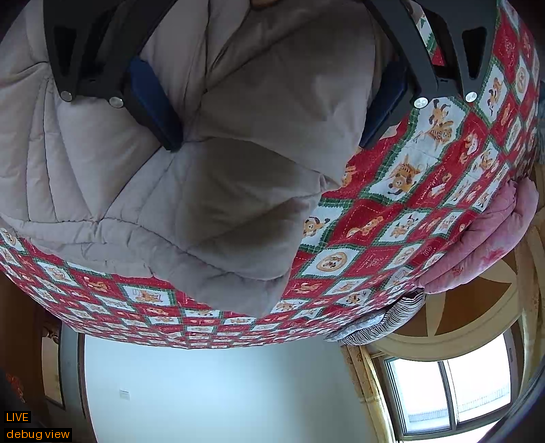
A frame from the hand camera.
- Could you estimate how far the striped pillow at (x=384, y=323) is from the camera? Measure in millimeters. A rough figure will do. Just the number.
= 891
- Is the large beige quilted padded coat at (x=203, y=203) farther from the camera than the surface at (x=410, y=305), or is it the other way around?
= surface at (x=410, y=305)
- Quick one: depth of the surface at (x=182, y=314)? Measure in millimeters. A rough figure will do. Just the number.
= 376
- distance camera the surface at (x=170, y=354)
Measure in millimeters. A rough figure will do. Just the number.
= 1373
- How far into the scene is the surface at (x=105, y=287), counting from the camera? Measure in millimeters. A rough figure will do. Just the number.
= 250
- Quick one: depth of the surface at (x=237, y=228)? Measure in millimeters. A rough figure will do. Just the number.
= 89
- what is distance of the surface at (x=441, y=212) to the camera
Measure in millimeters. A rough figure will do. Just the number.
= 291
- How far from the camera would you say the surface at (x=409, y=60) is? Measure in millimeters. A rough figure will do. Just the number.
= 38
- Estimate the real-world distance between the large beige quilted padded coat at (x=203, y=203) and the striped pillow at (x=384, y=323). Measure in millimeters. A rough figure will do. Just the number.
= 1207
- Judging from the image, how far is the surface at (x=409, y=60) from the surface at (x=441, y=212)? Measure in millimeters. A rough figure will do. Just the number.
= 378
